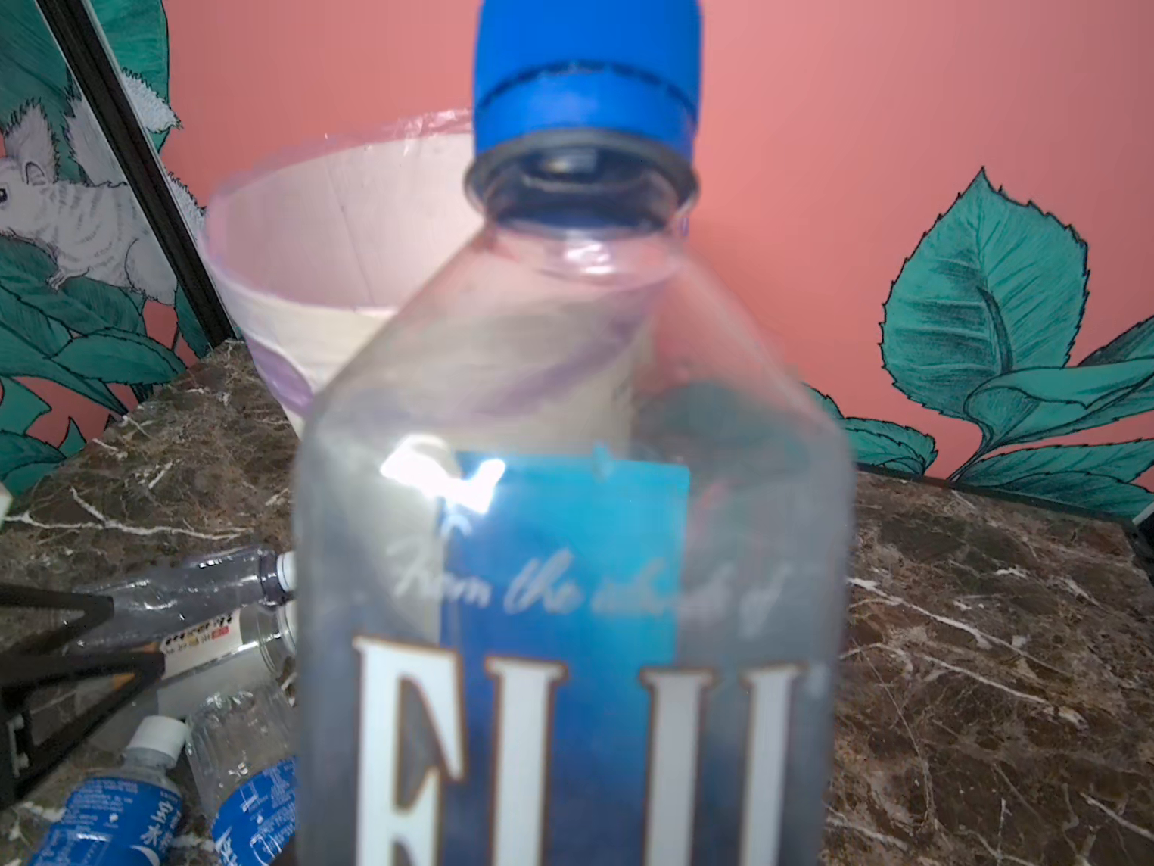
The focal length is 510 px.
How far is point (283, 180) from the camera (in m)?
0.33
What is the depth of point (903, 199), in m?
0.43
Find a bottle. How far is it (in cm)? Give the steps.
Position in the image: (101, 853)
Opposite edges: (69, 798), (166, 855)
Size in pixels = sqrt((166 - 69)^2 + (855 - 798)^2) = 113 px
True size ≈ 6.4 cm
Distance from the camera = focal length * true size / size in pixels = 510 * 6.4 / 113 = 28.9 cm
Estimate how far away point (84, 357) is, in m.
0.65
